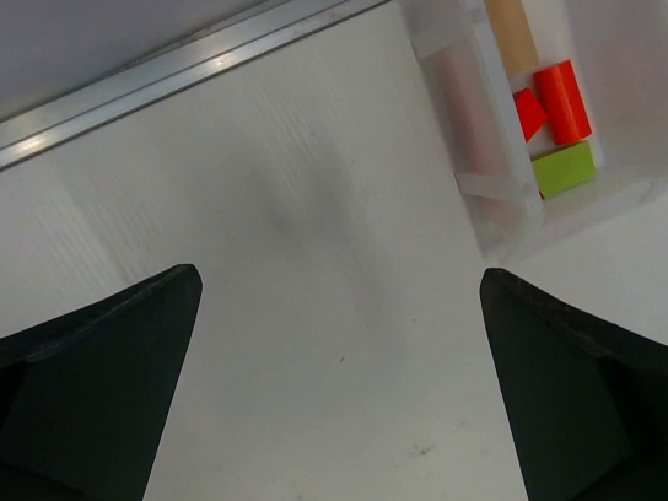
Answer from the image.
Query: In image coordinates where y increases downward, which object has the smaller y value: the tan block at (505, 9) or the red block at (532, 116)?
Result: the tan block
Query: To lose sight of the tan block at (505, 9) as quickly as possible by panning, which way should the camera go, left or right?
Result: left
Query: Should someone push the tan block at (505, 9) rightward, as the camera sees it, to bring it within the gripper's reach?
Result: no
